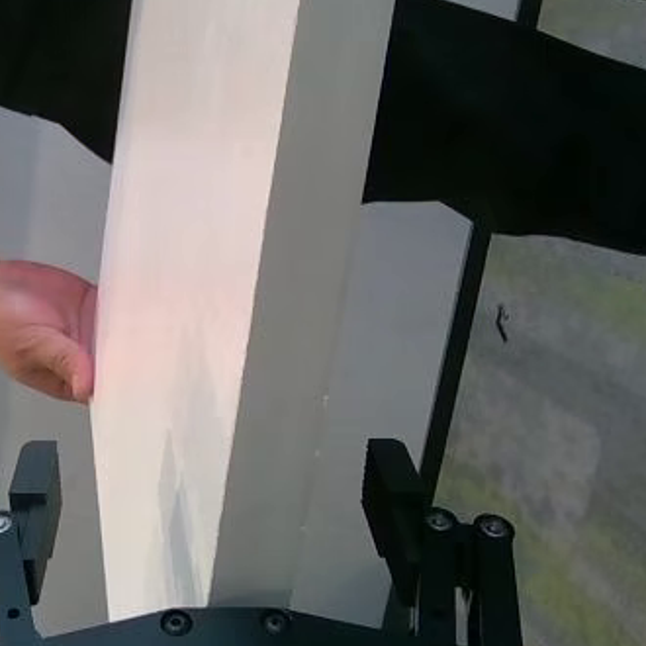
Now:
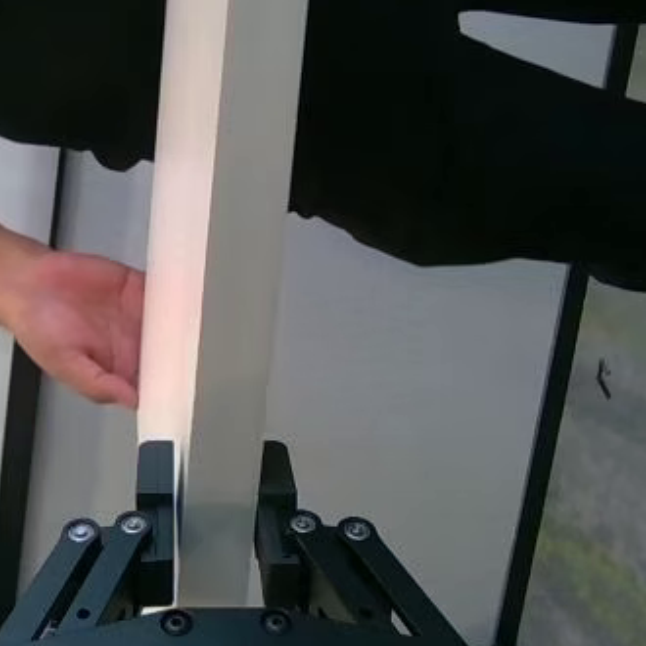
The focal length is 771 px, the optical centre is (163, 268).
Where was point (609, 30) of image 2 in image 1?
out of view
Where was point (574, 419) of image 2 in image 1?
[475, 363]
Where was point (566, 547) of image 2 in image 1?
[463, 485]
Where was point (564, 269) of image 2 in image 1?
[470, 216]
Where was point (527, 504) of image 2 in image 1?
[430, 444]
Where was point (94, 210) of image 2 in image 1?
[1, 153]
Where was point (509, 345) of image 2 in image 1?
[416, 291]
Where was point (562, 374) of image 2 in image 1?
[466, 320]
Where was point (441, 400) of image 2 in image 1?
[349, 344]
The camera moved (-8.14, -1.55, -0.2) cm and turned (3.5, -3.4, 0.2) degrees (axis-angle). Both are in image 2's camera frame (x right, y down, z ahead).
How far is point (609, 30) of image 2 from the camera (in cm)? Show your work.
Match in image 1: out of view, so can't triangulate
Depth by eye: about 140.0 cm
